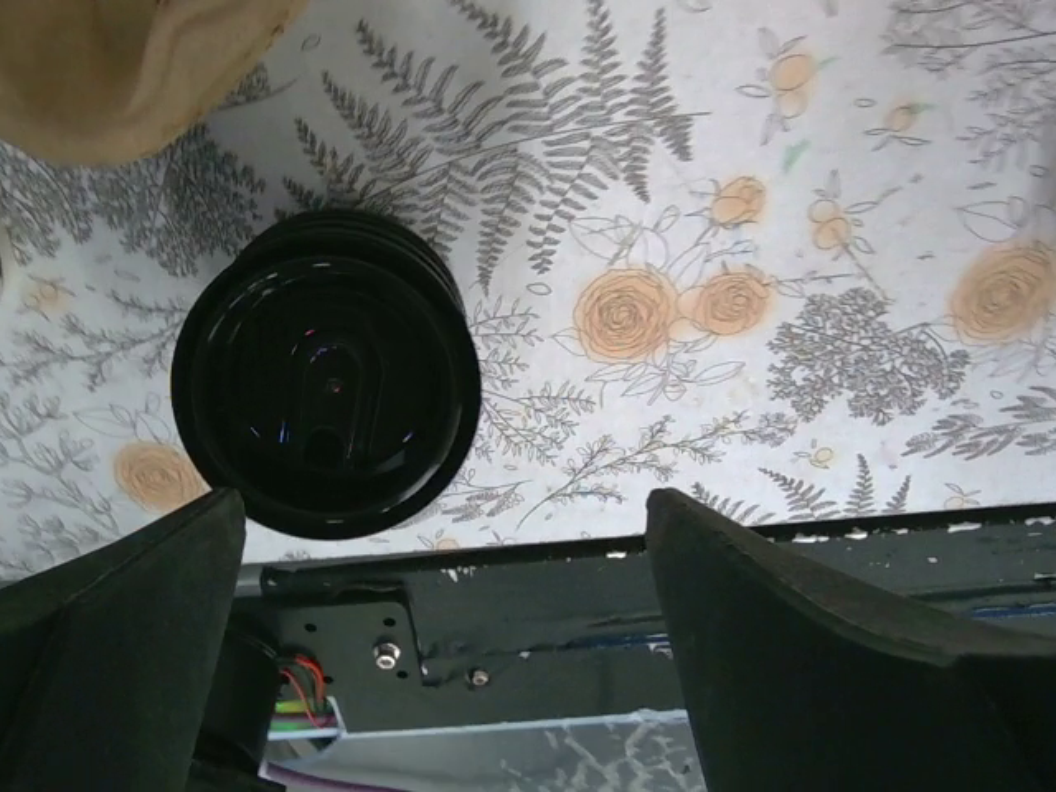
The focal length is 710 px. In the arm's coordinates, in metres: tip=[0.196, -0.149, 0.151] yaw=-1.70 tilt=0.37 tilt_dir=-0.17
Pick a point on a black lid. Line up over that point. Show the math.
Black lid: at (325, 363)
Spot straight below the gripper: (447, 356)
Error right in the picture ~ -0.037 m
Error up in the picture ~ -0.007 m
Picture right, in the arm's axes = (cos(yaw), sin(yaw)) = (cos(-1.70), sin(-1.70)) = (-0.129, -0.992)
Picture up, in the arm's axes = (-sin(yaw), cos(yaw)) = (0.992, -0.129)
Move = error right * picture right + error up * picture up = -0.037 * (-0.129, -0.992) + (-0.007) * (0.992, -0.129) = (-0.002, 0.038) m
Target = tip + move = (0.196, -0.149) + (-0.002, 0.038) = (0.194, -0.111) m
Length of the move = sqrt((-0.002)**2 + 0.038**2) = 0.038 m
Already lined up (within 0.02 m)? 0.038 >= 0.02, so no
